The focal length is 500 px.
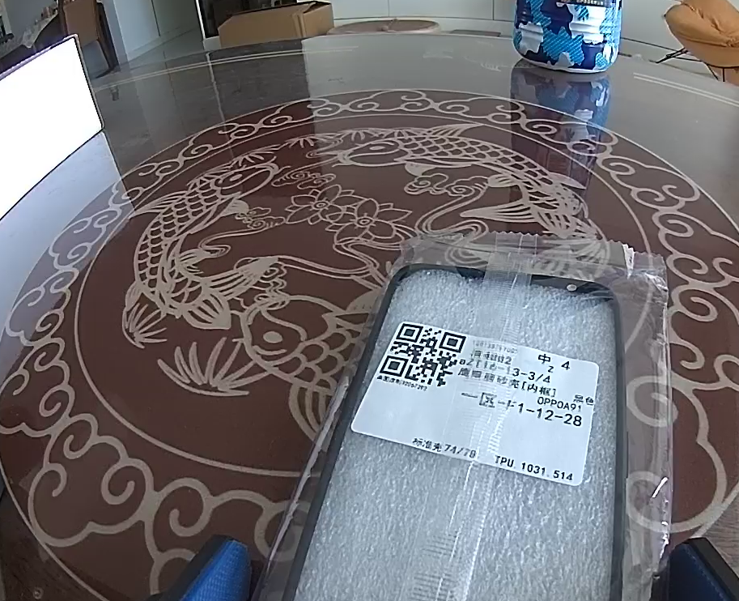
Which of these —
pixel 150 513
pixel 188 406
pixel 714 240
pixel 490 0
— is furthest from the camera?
pixel 490 0

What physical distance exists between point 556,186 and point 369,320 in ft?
0.38

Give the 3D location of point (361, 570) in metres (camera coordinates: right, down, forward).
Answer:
(-0.003, 0.058, 0.096)

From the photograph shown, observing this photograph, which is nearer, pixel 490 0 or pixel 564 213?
pixel 564 213

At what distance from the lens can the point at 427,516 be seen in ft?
0.34

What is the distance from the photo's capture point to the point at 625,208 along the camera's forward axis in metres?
0.20

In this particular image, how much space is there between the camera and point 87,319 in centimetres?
19.2

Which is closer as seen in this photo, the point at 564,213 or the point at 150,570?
the point at 150,570

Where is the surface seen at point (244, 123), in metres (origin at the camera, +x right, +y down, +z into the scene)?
(-0.088, -0.123, 0.322)

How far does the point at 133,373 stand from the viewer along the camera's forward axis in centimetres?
16.3

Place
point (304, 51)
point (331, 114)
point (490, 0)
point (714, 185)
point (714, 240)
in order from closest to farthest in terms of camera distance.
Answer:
point (714, 240), point (714, 185), point (331, 114), point (304, 51), point (490, 0)

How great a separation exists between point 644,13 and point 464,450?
2.77 meters

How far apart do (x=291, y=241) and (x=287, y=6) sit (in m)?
2.94

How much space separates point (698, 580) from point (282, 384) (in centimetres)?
12.4

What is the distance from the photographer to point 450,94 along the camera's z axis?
0.32m

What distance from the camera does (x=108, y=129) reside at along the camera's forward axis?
40.2cm

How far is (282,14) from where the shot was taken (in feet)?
8.23

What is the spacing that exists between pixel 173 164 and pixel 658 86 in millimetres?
363

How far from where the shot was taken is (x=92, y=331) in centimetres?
18.6

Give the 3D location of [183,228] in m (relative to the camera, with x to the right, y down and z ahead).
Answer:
(-0.090, -0.037, 0.228)

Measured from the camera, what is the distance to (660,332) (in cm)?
13.7

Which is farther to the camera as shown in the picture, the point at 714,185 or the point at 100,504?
the point at 714,185

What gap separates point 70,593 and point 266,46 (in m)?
0.56
